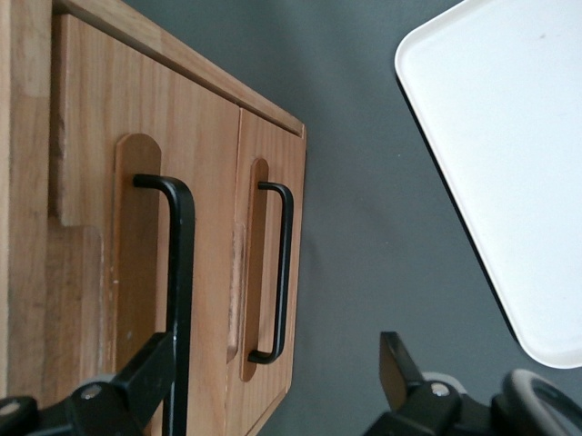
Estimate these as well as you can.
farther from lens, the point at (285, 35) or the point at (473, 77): The point at (285, 35)
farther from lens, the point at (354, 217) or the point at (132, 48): The point at (354, 217)
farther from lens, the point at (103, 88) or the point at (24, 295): The point at (103, 88)
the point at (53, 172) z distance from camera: 14.7 centimeters
